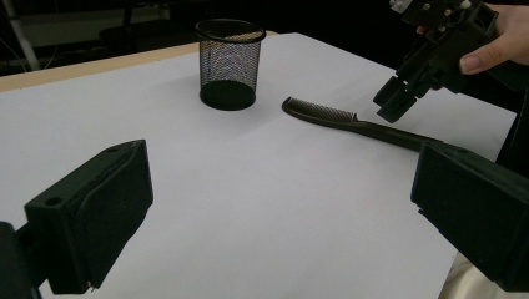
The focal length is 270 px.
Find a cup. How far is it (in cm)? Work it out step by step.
Position in the image: (226, 77)
Opposite edges: (230, 19), (230, 110)
Size in pixels = 110 - 19 = 91 px
Actual size ≈ 12.8 cm
Depth = focal length * actual size / size in pixels = 270 * 12.8 / 91 = 38.0 cm
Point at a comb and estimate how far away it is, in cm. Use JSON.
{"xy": [331, 117], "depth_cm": 38.4}
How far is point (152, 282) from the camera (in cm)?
19.3
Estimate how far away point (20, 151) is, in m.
0.275
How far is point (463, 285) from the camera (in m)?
0.215
